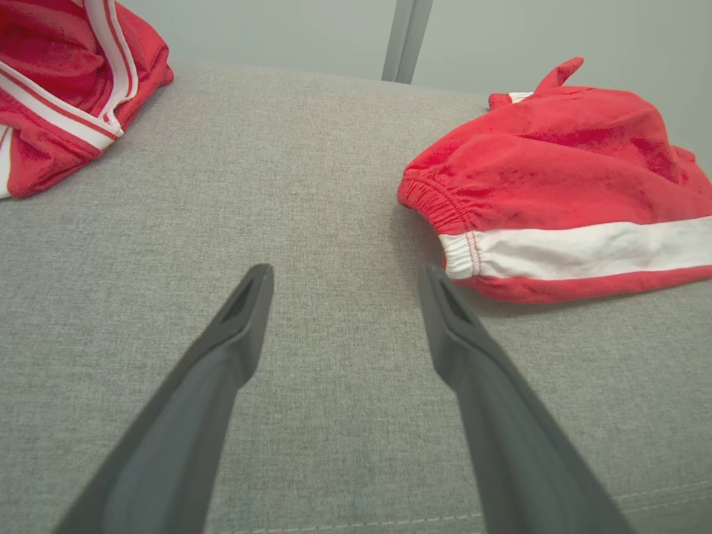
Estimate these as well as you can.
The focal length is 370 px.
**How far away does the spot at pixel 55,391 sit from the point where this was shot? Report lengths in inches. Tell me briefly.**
Estimated at 6 in.

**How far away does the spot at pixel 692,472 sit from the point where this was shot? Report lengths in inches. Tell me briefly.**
Estimated at 7 in.

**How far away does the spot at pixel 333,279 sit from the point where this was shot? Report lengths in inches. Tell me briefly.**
Estimated at 8 in.

